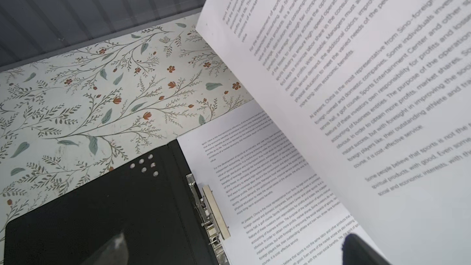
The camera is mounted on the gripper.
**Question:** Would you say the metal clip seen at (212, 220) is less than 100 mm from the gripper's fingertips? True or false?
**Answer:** false

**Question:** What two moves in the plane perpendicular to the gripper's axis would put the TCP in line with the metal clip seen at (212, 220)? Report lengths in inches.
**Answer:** The in-plane displacement from the gripper axis to the metal clip seen at (212, 220) amounts to 1.0 in to the left and 6.1 in down.

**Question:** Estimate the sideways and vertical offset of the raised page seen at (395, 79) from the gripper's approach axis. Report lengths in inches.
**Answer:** To center the raised page seen at (395, 79) on the tool axis, the gripper moves 3.9 in to the right and 2.0 in up.

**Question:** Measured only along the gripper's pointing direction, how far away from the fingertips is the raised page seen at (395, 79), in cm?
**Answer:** The raised page seen at (395, 79) is 6.6 cm ahead.

